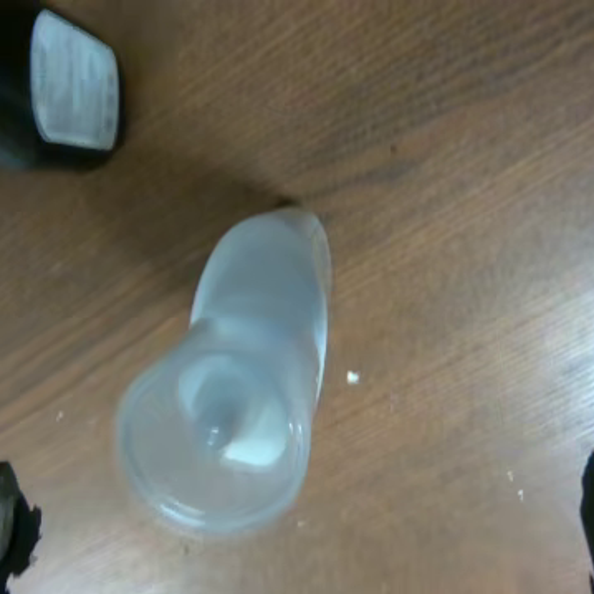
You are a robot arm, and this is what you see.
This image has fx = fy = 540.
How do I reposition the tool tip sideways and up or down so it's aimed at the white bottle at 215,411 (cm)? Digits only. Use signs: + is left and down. [1.1, -1.4]
